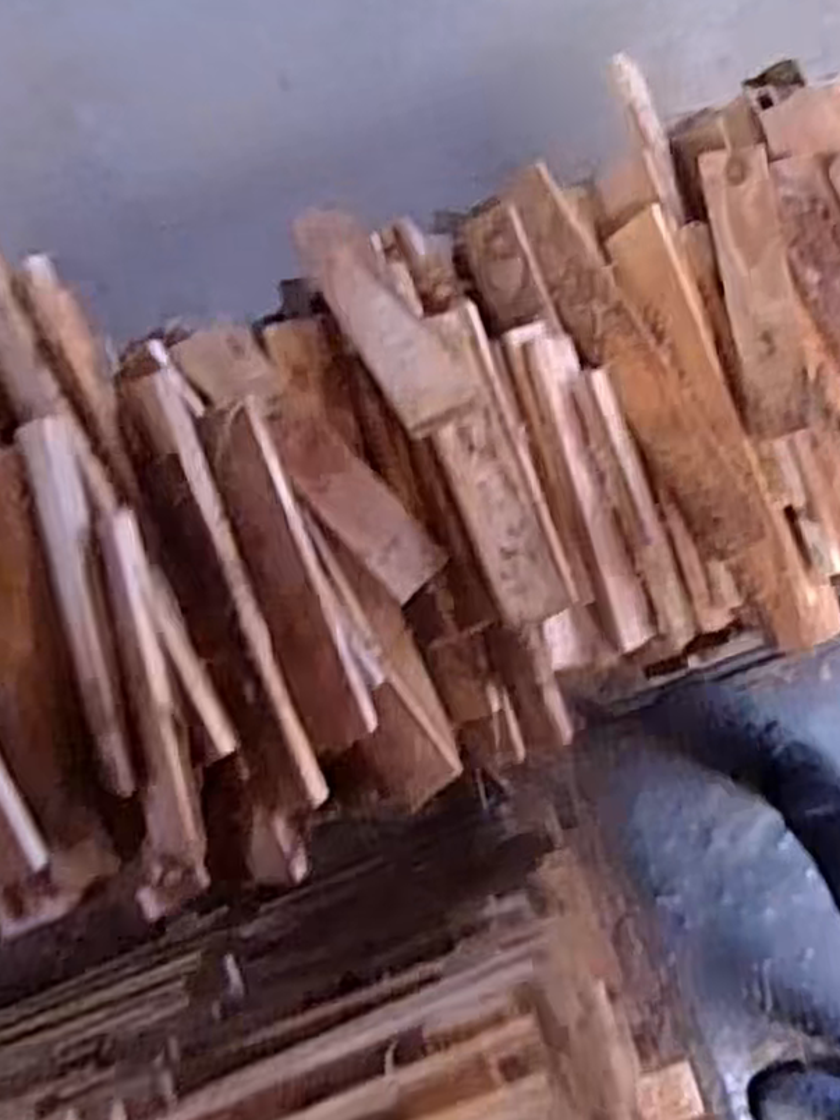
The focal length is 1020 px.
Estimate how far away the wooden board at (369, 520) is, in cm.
95.9
